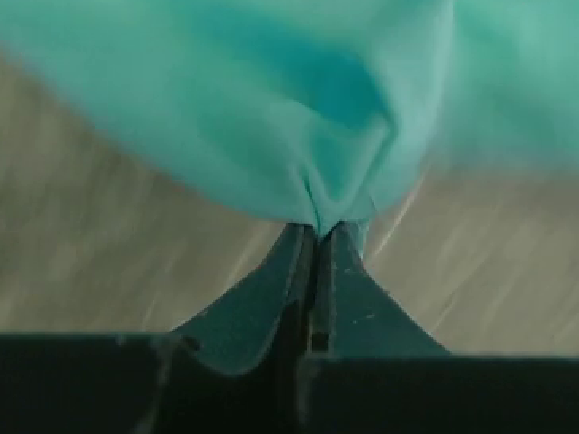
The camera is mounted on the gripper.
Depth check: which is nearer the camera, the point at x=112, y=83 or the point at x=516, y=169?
the point at x=112, y=83
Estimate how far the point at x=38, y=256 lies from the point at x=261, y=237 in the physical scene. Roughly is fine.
114 mm
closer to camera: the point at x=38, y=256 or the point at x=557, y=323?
the point at x=38, y=256
